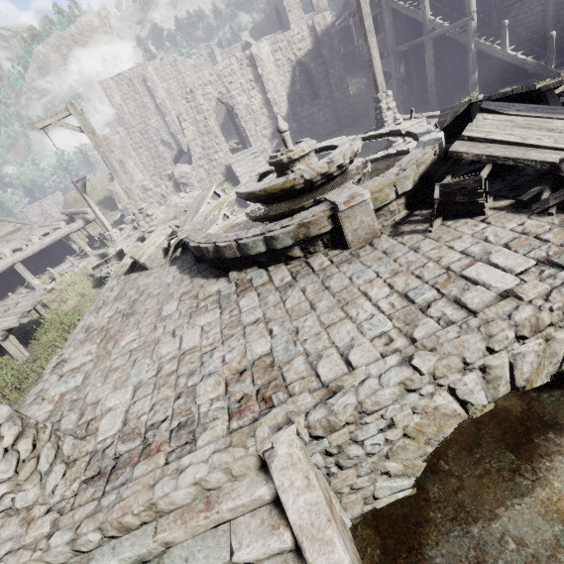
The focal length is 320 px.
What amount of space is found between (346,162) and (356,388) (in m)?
5.06

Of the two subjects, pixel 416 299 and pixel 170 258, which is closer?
pixel 416 299

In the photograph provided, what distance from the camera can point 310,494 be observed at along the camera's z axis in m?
2.45

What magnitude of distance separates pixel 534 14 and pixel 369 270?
68.0 feet

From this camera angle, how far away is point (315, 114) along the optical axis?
26115 mm

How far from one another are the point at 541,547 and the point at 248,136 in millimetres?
27416

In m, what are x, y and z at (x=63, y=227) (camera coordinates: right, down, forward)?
(-14.40, -3.59, 21.36)

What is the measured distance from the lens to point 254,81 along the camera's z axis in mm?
24368

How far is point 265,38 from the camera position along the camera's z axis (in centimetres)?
4435

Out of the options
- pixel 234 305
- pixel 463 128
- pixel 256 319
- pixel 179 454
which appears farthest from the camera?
pixel 463 128

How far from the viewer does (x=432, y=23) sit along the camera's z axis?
17.5 m

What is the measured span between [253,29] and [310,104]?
43459 millimetres

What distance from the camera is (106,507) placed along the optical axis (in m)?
2.75

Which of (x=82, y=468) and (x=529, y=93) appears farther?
(x=529, y=93)

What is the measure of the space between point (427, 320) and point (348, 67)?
148 ft

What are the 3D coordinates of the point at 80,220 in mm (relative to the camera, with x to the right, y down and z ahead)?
(-13868, -4224, 22288)

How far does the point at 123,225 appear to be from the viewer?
25759 mm

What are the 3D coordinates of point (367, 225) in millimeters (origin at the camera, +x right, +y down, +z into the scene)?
(1385, -911, 5135)

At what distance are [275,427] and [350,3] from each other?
49.2 meters

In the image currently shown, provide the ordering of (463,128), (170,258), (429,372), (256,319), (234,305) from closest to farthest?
(429,372) → (256,319) → (234,305) → (463,128) → (170,258)

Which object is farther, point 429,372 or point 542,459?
point 542,459

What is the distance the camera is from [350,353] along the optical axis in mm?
3223

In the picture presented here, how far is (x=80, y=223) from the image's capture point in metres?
22.2
